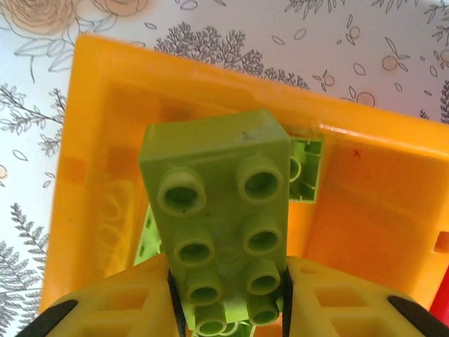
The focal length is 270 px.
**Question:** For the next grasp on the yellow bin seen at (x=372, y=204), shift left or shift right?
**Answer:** right

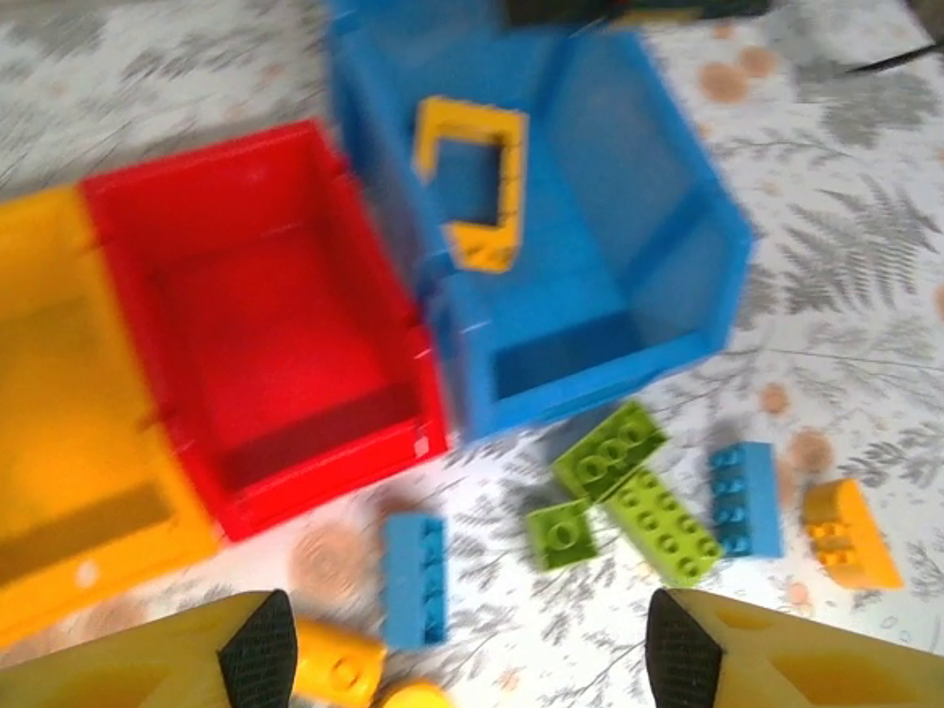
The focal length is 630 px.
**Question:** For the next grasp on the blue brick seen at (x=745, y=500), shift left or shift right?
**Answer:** right

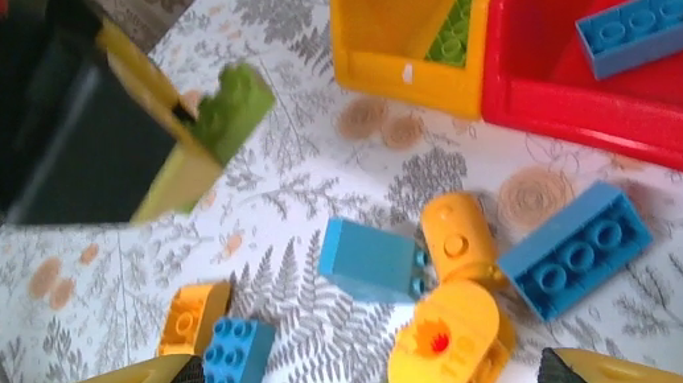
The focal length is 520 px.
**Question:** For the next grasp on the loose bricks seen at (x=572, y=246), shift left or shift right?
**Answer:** right

